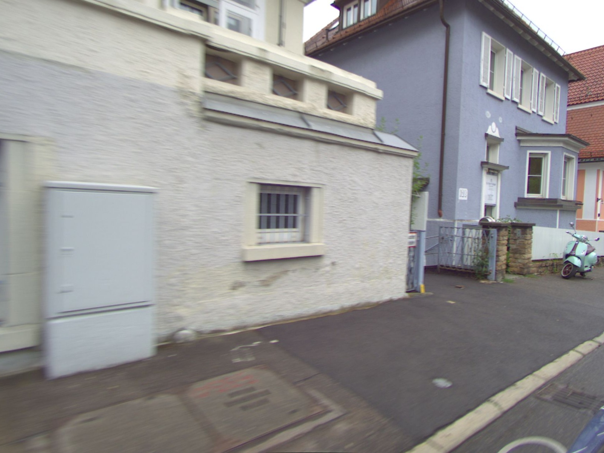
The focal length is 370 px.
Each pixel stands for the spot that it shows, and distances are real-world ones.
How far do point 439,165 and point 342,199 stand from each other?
7.28 metres

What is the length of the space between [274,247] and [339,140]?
1.66 meters

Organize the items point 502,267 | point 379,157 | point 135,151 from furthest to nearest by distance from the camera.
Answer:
point 502,267 → point 379,157 → point 135,151

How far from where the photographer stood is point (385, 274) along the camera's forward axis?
5.72m

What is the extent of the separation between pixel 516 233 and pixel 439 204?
233 cm

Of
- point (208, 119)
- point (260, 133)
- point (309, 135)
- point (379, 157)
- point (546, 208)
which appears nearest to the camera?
point (208, 119)

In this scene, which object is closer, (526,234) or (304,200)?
(304,200)

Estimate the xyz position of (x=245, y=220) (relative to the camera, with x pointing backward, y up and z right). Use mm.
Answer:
(-4178, 61, -631)

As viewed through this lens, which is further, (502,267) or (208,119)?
(502,267)

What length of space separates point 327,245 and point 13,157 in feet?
11.0

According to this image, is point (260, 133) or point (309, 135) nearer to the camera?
point (260, 133)

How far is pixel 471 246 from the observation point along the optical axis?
29.1ft

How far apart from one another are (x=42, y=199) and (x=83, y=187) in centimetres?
32

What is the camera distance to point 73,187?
9.38ft

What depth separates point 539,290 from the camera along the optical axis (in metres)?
7.62

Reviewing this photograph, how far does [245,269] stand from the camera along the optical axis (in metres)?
4.18

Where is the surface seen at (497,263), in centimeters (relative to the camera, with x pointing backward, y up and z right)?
(-839, -81, 443)

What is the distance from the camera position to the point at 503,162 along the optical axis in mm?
12444

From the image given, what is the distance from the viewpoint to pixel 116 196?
9.97 ft

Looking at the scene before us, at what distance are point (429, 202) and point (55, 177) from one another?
10.3 metres

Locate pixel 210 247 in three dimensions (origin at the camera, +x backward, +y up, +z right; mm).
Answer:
(-3929, -215, -953)

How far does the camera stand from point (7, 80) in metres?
2.84

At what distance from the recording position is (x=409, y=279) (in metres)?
6.44
